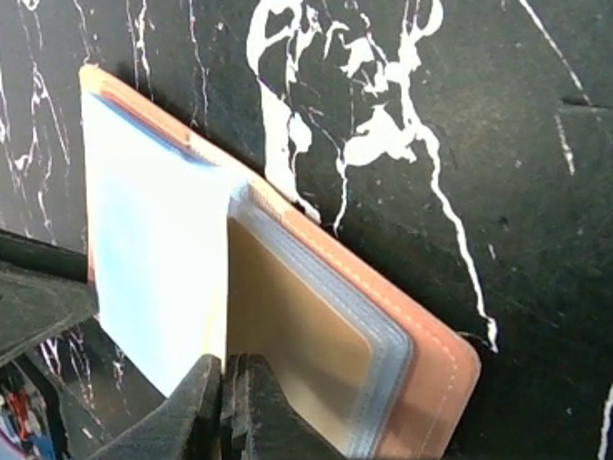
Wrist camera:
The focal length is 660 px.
Tell me the distance from the viewpoint to pixel (25, 194).
Around 312 millimeters.
How far away does pixel (333, 409) sit from the point where this was shot?
Around 147 millimeters.
Tell me the distance from the viewpoint to pixel (122, 105).
Around 201 millimeters.
Is pixel (452, 265) at less than 80 millimeters from the camera? Write 1 for yes and 0 for no.
0
Can you tell how far pixel (535, 122) is from the camera?
Around 110 millimeters.
How much distance separates the camera from pixel (239, 140)?
Around 171 millimeters.
Distance of pixel (90, 10) from the lens?
Around 212 millimeters.
